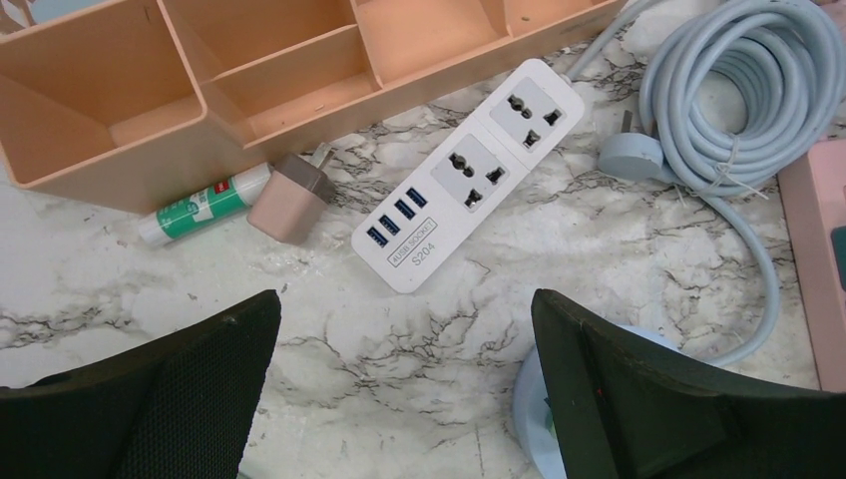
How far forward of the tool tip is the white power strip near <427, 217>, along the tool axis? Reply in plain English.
Roughly 0.087 meters.
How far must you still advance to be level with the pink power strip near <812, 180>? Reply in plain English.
Looks like 0.117 meters.
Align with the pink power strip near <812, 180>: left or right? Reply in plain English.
Right, that's it.
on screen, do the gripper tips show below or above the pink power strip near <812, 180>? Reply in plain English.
The gripper tips appear below the pink power strip near <812, 180> in the shot.
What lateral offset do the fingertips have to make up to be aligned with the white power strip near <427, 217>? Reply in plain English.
Probably 0.008 meters to the right.
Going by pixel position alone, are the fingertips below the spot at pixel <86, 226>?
Yes.
